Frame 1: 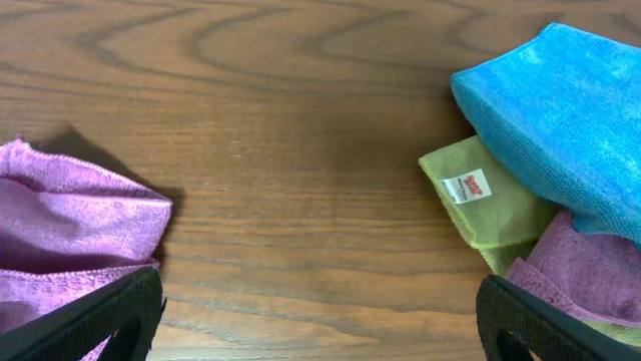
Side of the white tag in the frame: right.
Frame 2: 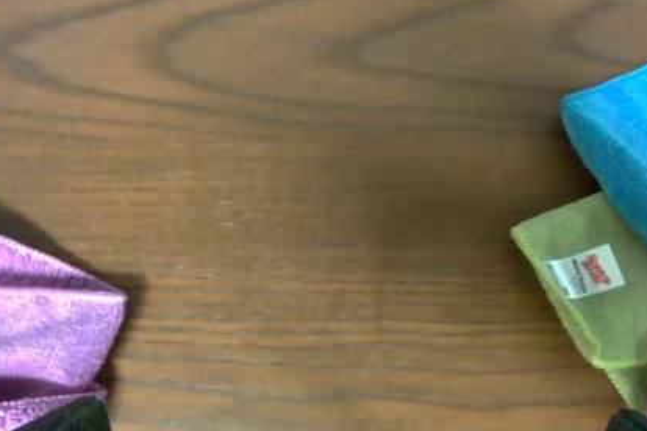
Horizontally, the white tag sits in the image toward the right.
